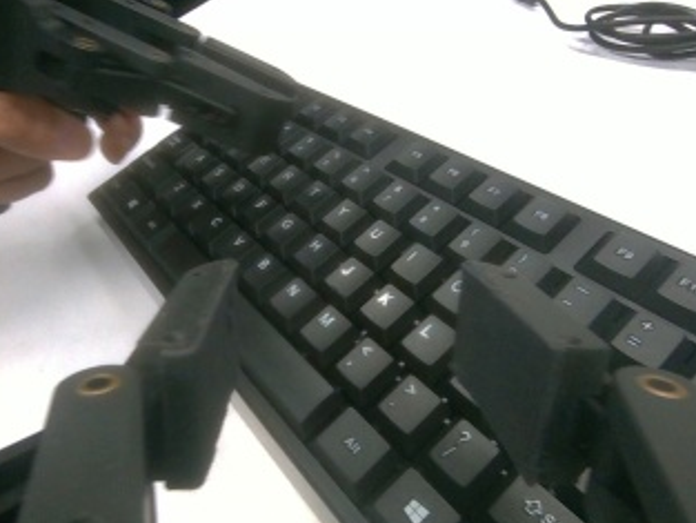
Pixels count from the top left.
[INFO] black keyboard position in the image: (356, 250)
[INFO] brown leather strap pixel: Not visible.
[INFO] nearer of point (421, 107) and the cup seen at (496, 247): Not in this picture.
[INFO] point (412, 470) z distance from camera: 12.9 centimetres.
